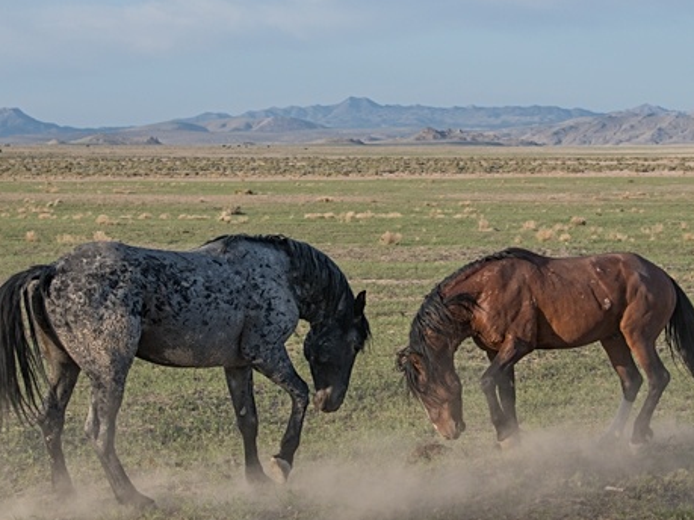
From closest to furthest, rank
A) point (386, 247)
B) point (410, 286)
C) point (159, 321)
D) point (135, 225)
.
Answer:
point (159, 321), point (410, 286), point (386, 247), point (135, 225)

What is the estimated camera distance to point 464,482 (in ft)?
48.3

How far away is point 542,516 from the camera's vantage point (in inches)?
519

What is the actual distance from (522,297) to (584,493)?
86.5 inches

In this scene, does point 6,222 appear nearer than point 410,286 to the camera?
No

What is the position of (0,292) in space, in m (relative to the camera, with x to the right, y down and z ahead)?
(-2.39, 0.22, 13.59)

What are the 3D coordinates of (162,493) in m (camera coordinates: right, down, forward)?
(-1.35, 1.71, 14.37)

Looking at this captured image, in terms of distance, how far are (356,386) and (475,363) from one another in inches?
124

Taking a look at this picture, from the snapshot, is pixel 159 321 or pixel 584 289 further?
pixel 584 289

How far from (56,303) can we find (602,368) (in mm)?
11802

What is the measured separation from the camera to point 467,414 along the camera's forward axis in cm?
1943

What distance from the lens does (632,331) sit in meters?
16.3

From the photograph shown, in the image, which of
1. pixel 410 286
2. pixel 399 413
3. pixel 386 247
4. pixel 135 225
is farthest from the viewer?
pixel 135 225

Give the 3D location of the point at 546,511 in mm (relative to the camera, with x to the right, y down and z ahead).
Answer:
(1352, 1706, 13367)

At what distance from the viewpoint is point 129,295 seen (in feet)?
43.1

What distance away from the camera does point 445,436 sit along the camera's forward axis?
51.6 feet

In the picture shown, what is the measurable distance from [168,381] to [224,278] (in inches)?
328

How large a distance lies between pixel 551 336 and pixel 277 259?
2.76 meters

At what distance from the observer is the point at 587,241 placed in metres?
52.7

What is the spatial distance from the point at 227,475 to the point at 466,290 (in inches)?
96.5

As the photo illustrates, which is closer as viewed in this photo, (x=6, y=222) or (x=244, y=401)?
(x=244, y=401)

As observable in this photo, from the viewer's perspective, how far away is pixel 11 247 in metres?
49.9

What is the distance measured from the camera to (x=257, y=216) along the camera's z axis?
68352mm
